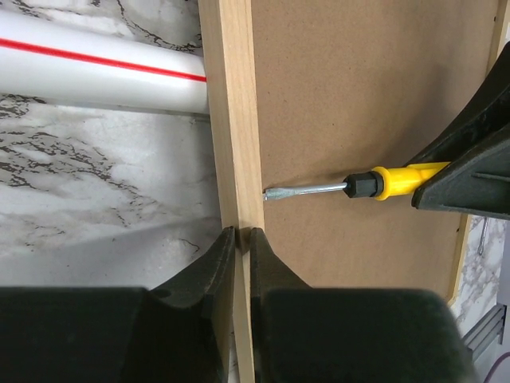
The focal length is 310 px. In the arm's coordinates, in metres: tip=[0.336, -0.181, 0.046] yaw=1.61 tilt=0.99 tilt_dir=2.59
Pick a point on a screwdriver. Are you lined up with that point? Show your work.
Screwdriver: at (381, 183)
Spot straight below the gripper: (207, 224)
Error right in the image ~ 0.074 m
Error up in the image ~ 0.023 m
Image right, in the arm's axes = (cos(yaw), sin(yaw)) = (cos(1.61), sin(1.61)) = (-0.039, 0.999)
Image up, in the arm's axes = (-sin(yaw), cos(yaw)) = (-0.999, -0.039)
Move = error right * image right + error up * image up = 0.074 * (-0.039, 0.999) + 0.023 * (-0.999, -0.039) = (-0.026, 0.073) m
New position = tip + move = (0.336, -0.181) + (-0.026, 0.073) = (0.310, -0.108) m
Length of the move = sqrt((-0.026)**2 + 0.073**2) = 0.077 m
Lined up (within 0.02 m)? 0.077 >= 0.02, so no
